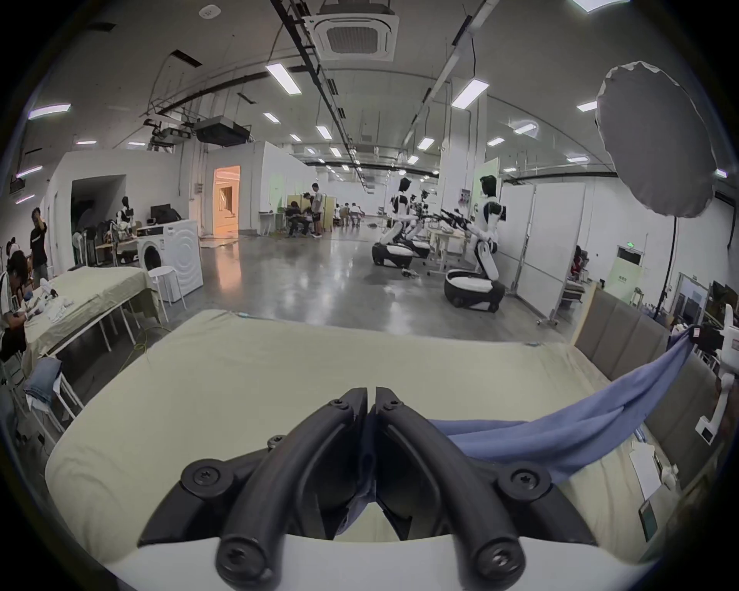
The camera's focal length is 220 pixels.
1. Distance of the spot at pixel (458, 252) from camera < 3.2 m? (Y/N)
N
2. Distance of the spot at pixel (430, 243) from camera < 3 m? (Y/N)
N
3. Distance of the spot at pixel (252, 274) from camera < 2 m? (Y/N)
N
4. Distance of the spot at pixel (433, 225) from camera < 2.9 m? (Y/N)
N
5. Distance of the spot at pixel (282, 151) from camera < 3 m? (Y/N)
N
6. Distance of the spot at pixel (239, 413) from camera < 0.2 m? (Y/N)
N
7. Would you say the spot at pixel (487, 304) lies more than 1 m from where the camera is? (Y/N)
Y
